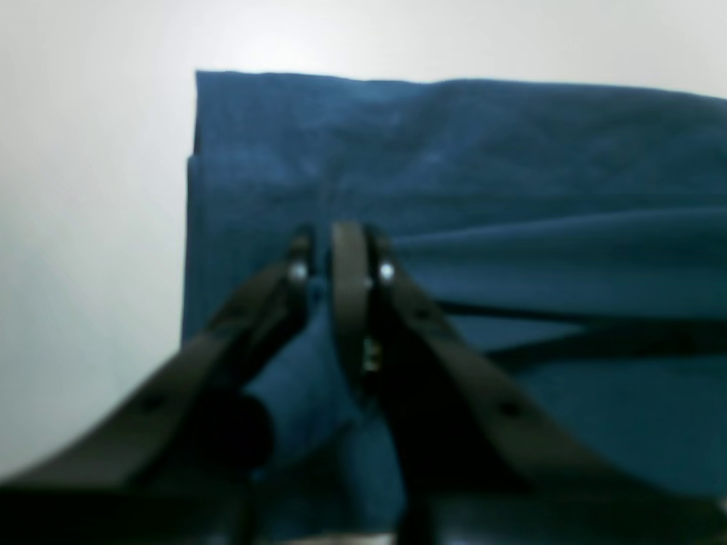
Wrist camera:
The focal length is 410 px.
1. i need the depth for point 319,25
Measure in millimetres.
approx. 161 millimetres
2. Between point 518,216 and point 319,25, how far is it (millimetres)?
approx. 107 millimetres
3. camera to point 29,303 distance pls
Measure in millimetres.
approx. 125 millimetres
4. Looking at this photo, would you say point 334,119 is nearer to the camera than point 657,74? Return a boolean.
true
